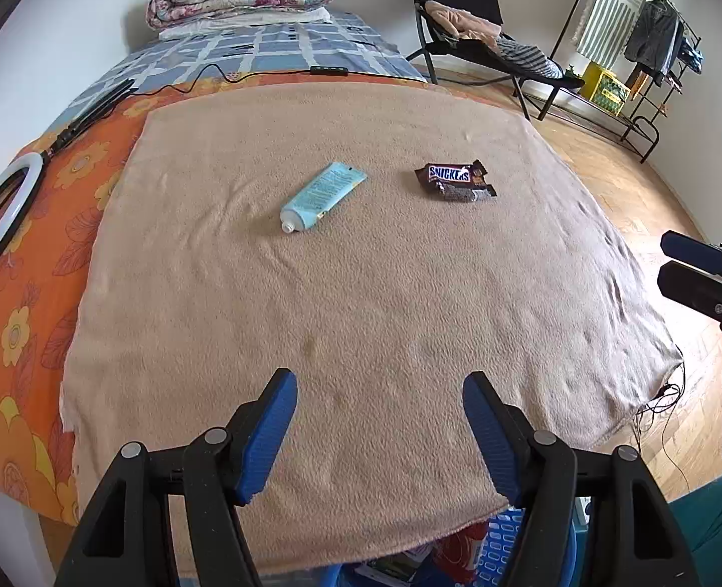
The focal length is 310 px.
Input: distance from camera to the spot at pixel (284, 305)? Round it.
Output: I'd estimate 8 inches.
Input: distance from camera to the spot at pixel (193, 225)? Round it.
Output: I'd estimate 9 inches.
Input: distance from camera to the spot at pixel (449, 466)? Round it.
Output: I'd estimate 7 inches.
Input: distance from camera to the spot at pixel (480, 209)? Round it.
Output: I'd estimate 12 inches.
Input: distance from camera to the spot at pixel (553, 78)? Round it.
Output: I'd estimate 31 inches.
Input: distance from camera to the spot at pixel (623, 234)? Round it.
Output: I'd estimate 37 inches.
